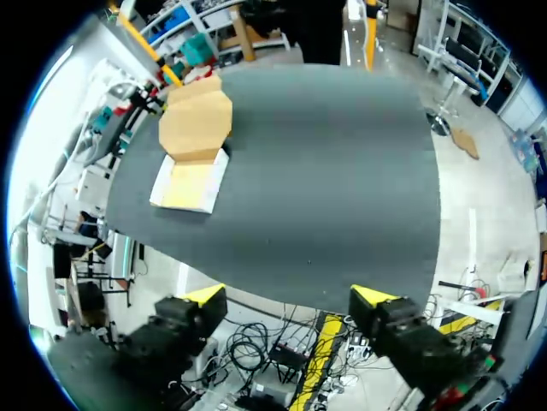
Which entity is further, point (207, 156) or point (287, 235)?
point (207, 156)

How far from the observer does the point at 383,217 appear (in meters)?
0.304

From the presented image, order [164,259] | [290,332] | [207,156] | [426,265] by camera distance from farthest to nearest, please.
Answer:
[164,259] → [290,332] → [207,156] → [426,265]

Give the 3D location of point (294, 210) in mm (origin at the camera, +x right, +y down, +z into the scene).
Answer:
(17, -18, 339)

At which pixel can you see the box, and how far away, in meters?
(190, 187), 0.401 meters

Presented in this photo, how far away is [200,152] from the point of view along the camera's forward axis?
14.77 inches

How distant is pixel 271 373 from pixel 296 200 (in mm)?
1104

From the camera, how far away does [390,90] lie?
1.198 feet

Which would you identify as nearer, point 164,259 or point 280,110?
point 280,110

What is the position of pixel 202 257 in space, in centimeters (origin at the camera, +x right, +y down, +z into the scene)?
(-18.3, 8.2, 35.7)

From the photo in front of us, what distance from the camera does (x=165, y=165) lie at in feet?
1.315

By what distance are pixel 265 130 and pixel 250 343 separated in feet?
3.545

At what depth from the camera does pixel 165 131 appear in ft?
1.209

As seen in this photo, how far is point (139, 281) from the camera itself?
1.285 metres

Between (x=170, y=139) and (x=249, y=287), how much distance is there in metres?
0.427

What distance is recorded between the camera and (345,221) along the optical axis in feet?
1.038

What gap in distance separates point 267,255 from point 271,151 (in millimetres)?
223

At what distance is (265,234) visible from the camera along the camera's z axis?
0.340m
